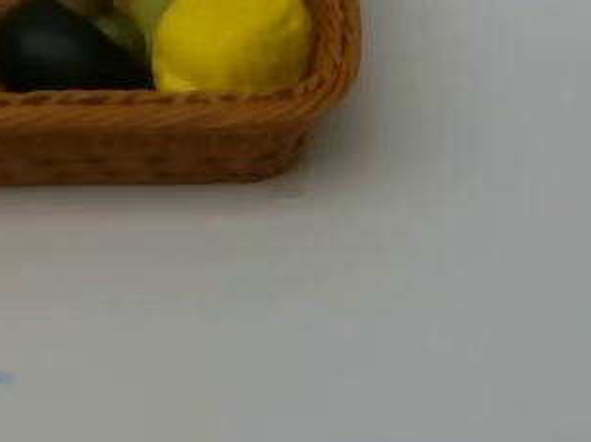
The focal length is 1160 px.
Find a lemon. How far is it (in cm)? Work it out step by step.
Position in the image: (235, 33)
Endpoints: (158, 32), (312, 32)
Size in the image = 312 - 158 = 154 px
Actual size ≈ 6.7 cm
Distance = focal length · actual size / size in the image = 1160 · 6.7 / 154 = 50.5 cm
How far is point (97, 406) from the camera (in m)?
0.454
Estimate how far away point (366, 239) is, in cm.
52.3
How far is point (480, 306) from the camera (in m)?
0.497
